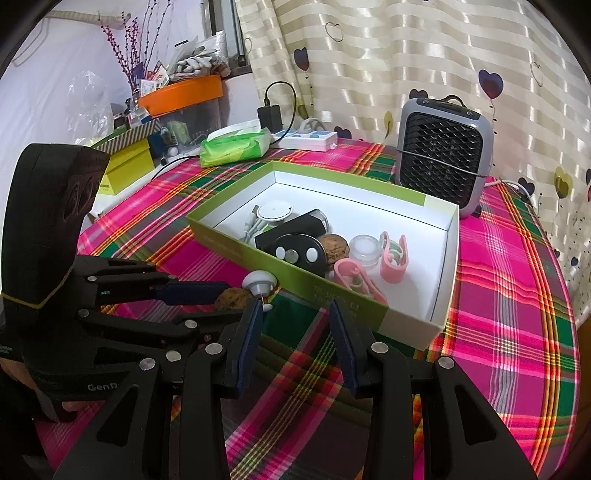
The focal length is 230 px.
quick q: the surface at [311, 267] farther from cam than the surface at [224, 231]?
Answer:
no
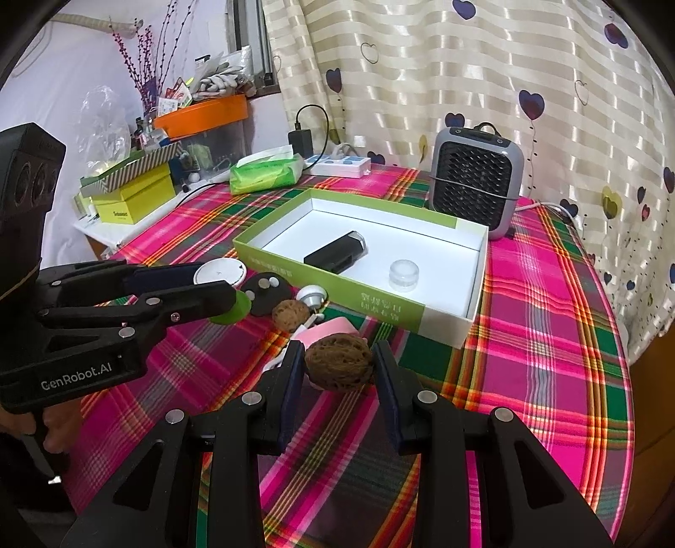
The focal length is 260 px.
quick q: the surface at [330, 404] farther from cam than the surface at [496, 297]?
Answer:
no
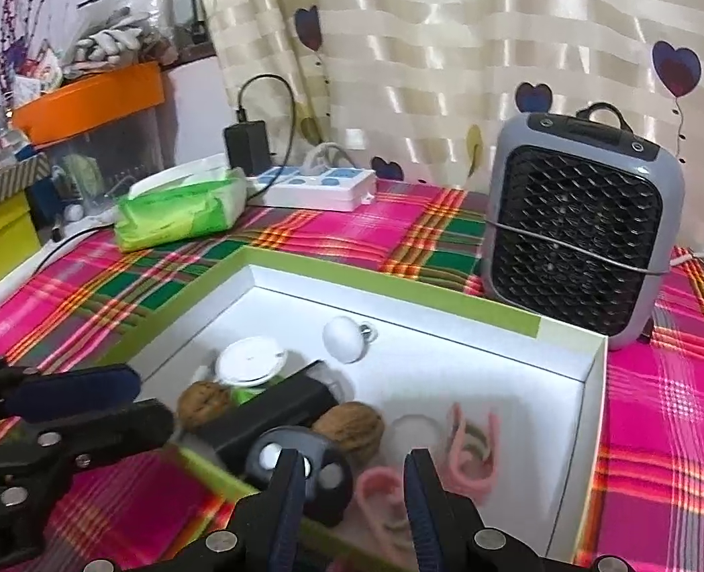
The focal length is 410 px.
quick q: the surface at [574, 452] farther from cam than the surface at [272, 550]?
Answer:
yes
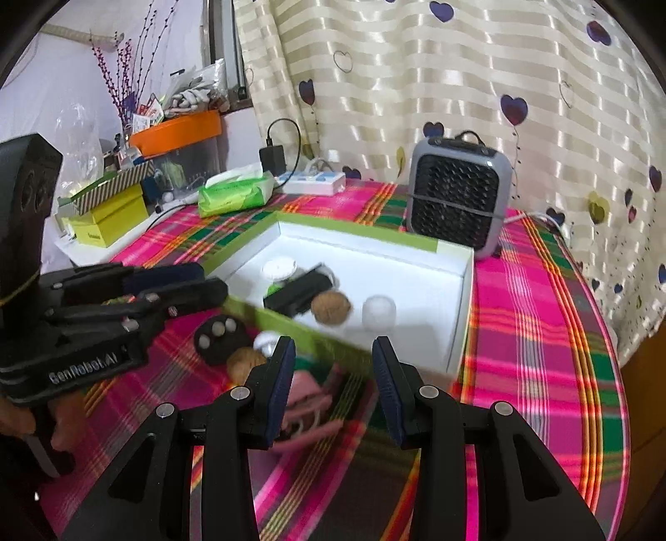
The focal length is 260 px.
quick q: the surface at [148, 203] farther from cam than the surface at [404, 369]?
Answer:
yes
